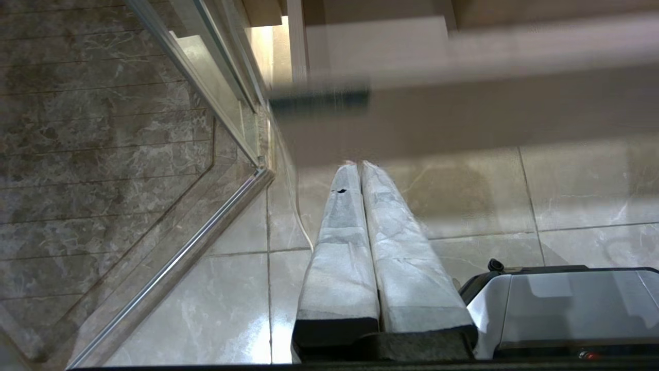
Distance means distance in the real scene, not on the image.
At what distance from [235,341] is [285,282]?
15.0cm

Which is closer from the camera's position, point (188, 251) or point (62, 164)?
point (188, 251)

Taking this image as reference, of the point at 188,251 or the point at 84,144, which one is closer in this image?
the point at 188,251

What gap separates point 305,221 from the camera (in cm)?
73.3

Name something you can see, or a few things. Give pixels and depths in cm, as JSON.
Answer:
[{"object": "metal floor rail", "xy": [169, 267], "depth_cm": 66.7}]

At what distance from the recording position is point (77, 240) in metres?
0.702

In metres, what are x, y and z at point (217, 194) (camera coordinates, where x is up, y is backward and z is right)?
(-0.001, -0.717, -0.232)

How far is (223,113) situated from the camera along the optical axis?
0.507 metres

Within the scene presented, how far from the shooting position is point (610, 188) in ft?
2.388

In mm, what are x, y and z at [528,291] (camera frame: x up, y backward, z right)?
(-133, -451, 279)

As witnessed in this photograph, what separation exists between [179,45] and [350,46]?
27.9 centimetres

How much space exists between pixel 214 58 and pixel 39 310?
2.051ft

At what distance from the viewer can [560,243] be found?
0.704 metres

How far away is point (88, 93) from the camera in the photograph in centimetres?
79.3

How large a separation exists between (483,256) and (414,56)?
438 mm

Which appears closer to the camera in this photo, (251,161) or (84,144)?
(251,161)

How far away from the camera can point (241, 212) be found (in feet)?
2.411

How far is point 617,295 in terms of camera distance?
1.466 feet
